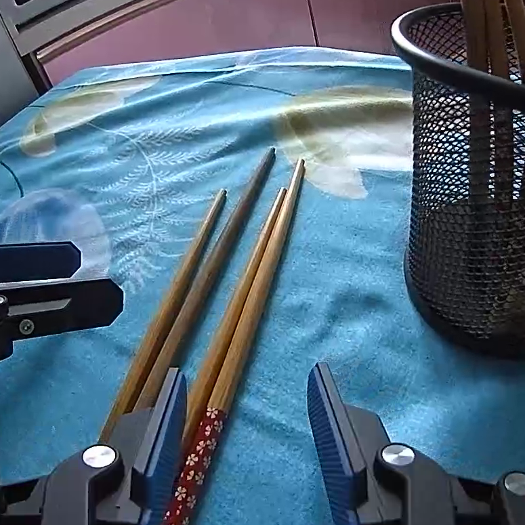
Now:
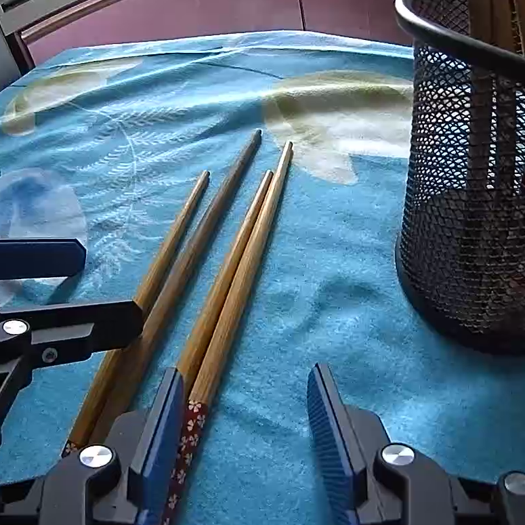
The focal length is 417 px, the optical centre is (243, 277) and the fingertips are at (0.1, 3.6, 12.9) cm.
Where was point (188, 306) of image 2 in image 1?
[208, 319]
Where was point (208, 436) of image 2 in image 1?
[226, 441]
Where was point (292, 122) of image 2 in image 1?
[304, 139]
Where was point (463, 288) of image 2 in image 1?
[465, 296]
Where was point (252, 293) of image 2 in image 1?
[268, 305]
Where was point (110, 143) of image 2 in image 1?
[129, 163]
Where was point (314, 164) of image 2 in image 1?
[325, 180]
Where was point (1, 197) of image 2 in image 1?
[25, 217]
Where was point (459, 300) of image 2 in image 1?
[463, 308]
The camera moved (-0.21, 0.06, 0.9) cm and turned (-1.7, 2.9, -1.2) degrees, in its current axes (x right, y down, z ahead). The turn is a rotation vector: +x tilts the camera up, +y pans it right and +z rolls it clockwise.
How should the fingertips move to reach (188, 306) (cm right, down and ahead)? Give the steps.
In image 1: (208, 319)
Lens distortion: small
Corrected for the turn = (208, 319) rotated by (1.7, -2.9, 1.2) degrees = (186, 306)
Disparity in x = 186 − 188 = -2 px, too small to triangulate
Estimated depth ≈ 15.9 cm
Right of the camera = (x − centre x) × depth ÷ focal length = (188 − 243) × 15.9 ÷ 417 = -2.1 cm
Down from the camera = (y − centre y) × depth ÷ focal length = (306 − 277) × 15.9 ÷ 417 = 1.1 cm
From the fingertips = (right, down, depth) − fingertips = (-2.1, 1.1, 15.9) − (0.1, 3.6, 12.9) = (-2.2, -2.5, 3.0) cm
Between the fingers? no
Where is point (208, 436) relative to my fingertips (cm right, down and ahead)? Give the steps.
In image 1: (226, 441)
Lens distortion: small
Corrected for the turn = (226, 441) rotated by (1.7, -2.9, 1.2) degrees = (202, 427)
Disparity in y = 427 − 436 = -9 px, too small to triangulate
Estimated depth ≈ 12.4 cm
Right of the camera ≈ -1.1 cm
Down from the camera ≈ 5.0 cm
From the fingertips = (right, down, depth) − fingertips = (-1.1, 5.0, 12.4) − (0.1, 3.6, 12.9) = (-1.2, 1.4, -0.5) cm
Between the fingers? maybe
